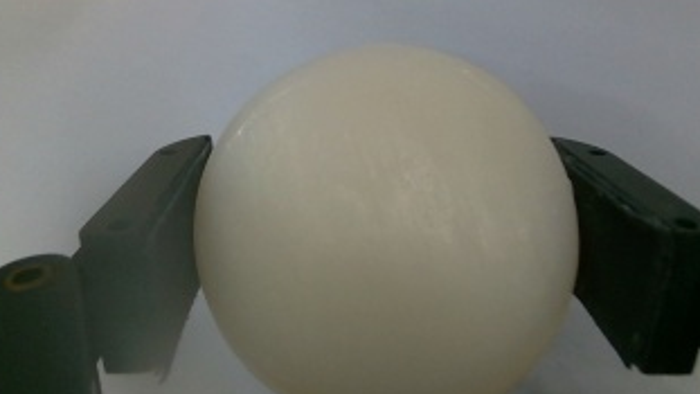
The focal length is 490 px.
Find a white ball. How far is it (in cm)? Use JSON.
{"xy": [386, 219], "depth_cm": 7.1}
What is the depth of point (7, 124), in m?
0.177
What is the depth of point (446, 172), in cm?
7.3
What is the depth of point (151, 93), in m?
0.173
